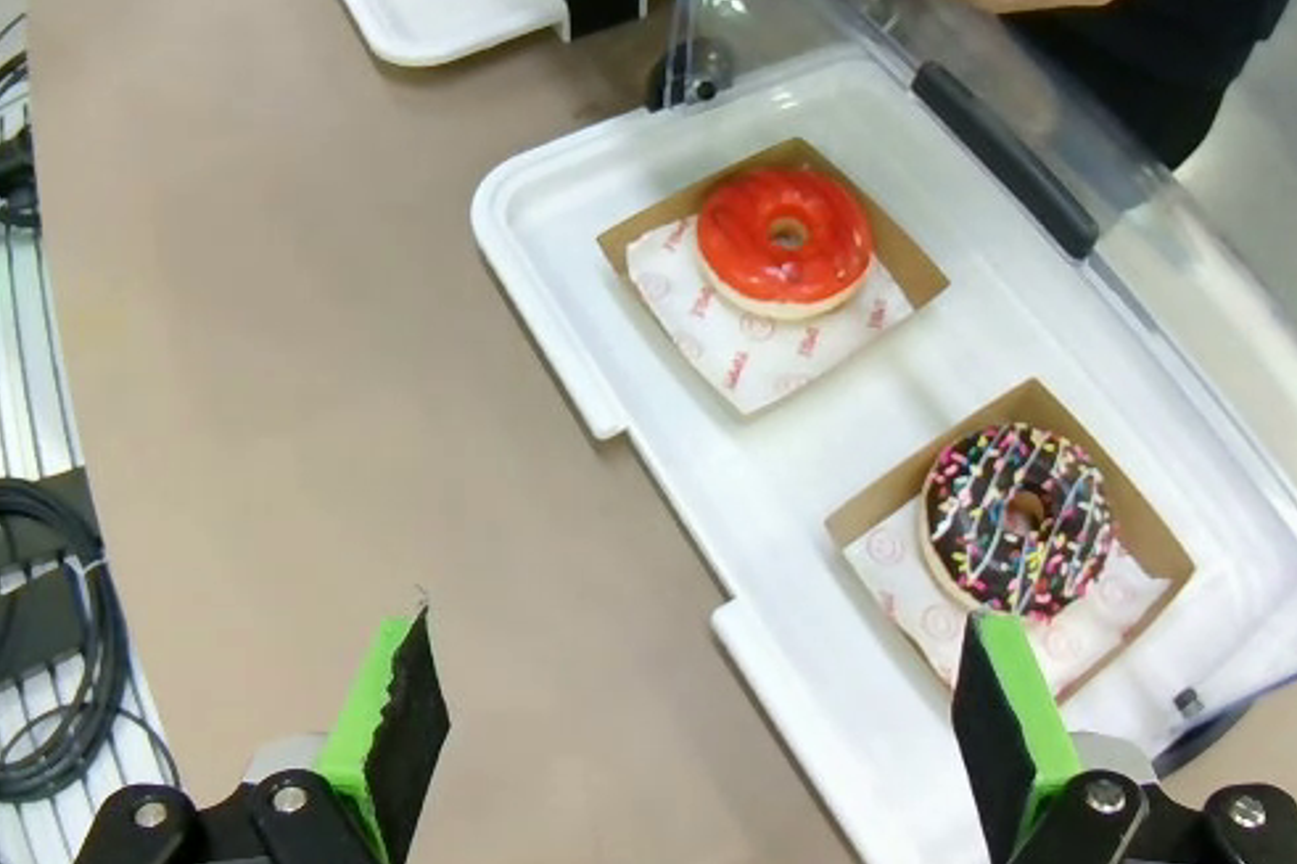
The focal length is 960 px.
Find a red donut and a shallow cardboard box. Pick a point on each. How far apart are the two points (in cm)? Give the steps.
Red donut: pixel (785, 233), depth: about 49.9 cm
Shallow cardboard box: pixel (1147, 537), depth: about 42.3 cm
Difference in the image plane: about 23.1 cm
Depth difference = 49.9 - 42.3 = 7.6 cm
Total distance = sqrt(difference in the image plane^2 + depth difference^2) = sqrt(23.1^2 + 7.6^2) = 24.3 cm
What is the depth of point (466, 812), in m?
0.378
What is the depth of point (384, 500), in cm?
45.0
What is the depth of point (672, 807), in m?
0.384
